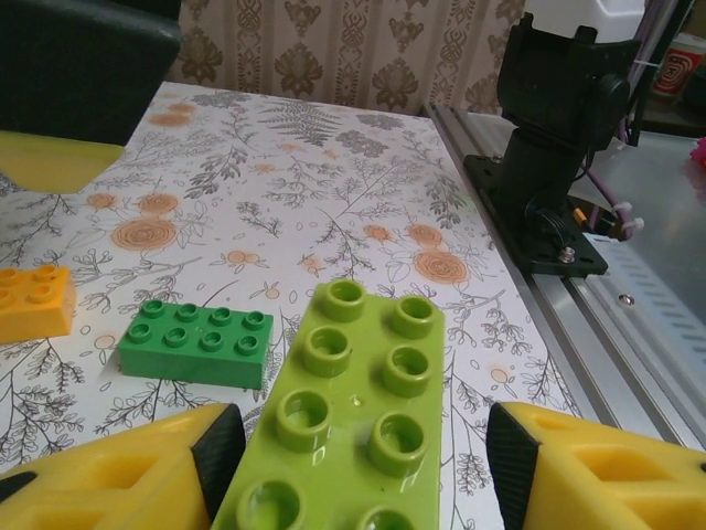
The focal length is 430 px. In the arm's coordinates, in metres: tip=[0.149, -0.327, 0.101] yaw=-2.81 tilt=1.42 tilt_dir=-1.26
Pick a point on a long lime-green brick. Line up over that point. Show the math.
Long lime-green brick: pixel (353, 409)
Going straight down, the gripper lands at: (365, 423)
Gap right in the image ≈ -0.004 m
Gap up in the image ≈ -0.009 m (measured in the arm's xy plane; from this camera angle, the point appears above the landing spot)
Image right, in the arm's axes = (cos(yaw), sin(yaw)) = (cos(-2.81), sin(-2.81)) = (-0.946, -0.326)
Image up, in the arm's axes = (-sin(yaw), cos(yaw)) = (0.326, -0.946)
Move = gap right * image right + gap up * image up = -0.004 * (-0.946, -0.326) + (-0.009) * (0.326, -0.946) = (0.001, 0.010) m
Goal = tip + move = (0.149, -0.327) + (0.001, 0.010) = (0.150, -0.317) m
Distance to move = sqrt(0.001^2 + 0.010^2) = 0.010 m
Lined up to begin with (within 0.02 m)? 0.010 < 0.02, so yes
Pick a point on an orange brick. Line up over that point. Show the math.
Orange brick: pixel (33, 300)
Going straight down, the gripper lands at: (365, 423)
Gap right in the image ≈ -0.146 m
Gap up in the image ≈ 0.095 m
Image right, in the arm's axes = (cos(yaw), sin(yaw)) = (cos(-2.81), sin(-2.81)) = (-0.946, -0.326)
Image up, in the arm's axes = (-sin(yaw), cos(yaw)) = (0.326, -0.946)
Move = gap right * image right + gap up * image up = -0.146 * (-0.946, -0.326) + 0.095 * (0.326, -0.946) = (0.169, -0.042) m
Goal = tip + move = (0.149, -0.327) + (0.169, -0.042) = (0.318, -0.369) m
Distance to move = sqrt(0.169^2 + (-0.042)^2) = 0.174 m
Lined up to begin with (within 0.02 m)? 0.174 >= 0.02, so no
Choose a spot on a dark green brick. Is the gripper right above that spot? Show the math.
Dark green brick: pixel (196, 345)
Going straight down, the gripper lands at: (365, 423)
Gap right in the image ≈ -0.067 m
Gap up in the image ≈ 0.080 m
Image right, in the arm's axes = (cos(yaw), sin(yaw)) = (cos(-2.81), sin(-2.81)) = (-0.946, -0.326)
Image up, in the arm's axes = (-sin(yaw), cos(yaw)) = (0.326, -0.946)
Move = gap right * image right + gap up * image up = -0.067 * (-0.946, -0.326) + 0.080 * (0.326, -0.946) = (0.089, -0.054) m
Goal = tip + move = (0.149, -0.327) + (0.089, -0.054) = (0.238, -0.381) m
Distance to move = sqrt(0.089^2 + (-0.054)^2) = 0.104 m
Lined up (within 0.02 m)? 0.104 >= 0.02, so no
